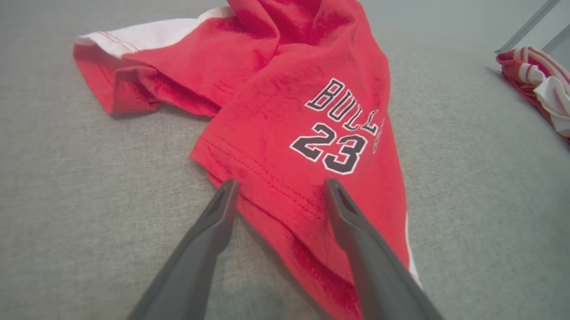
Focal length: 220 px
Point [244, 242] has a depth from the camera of 10.6 centimeters.
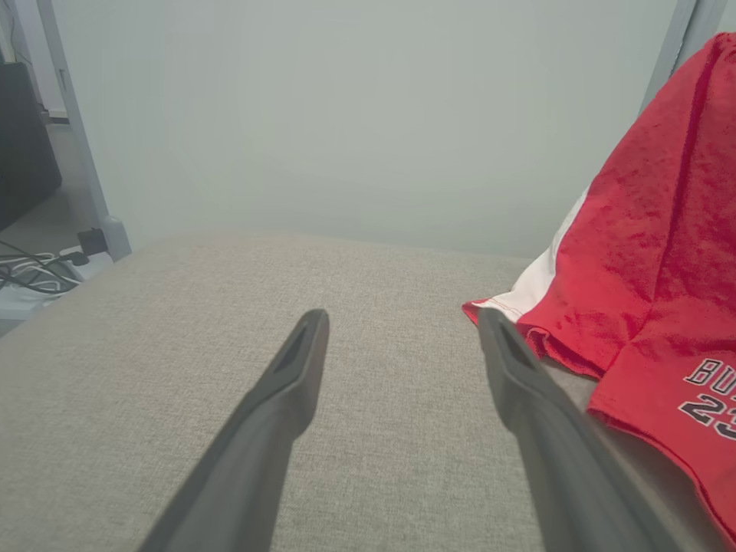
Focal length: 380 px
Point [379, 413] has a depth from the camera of 22.4 centimeters.
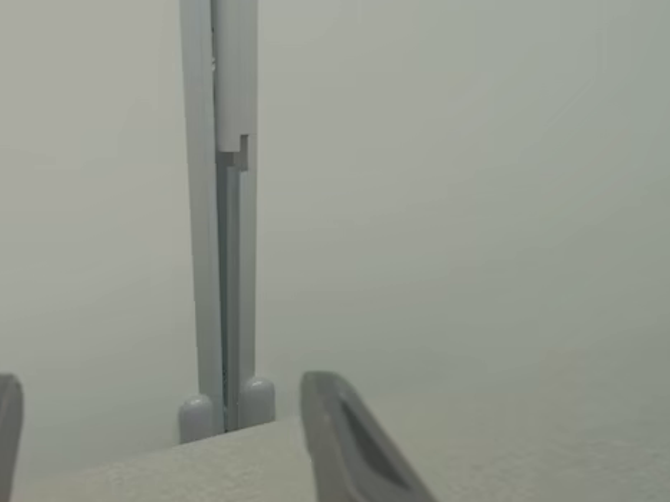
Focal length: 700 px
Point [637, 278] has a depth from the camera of 103.0 centimeters.
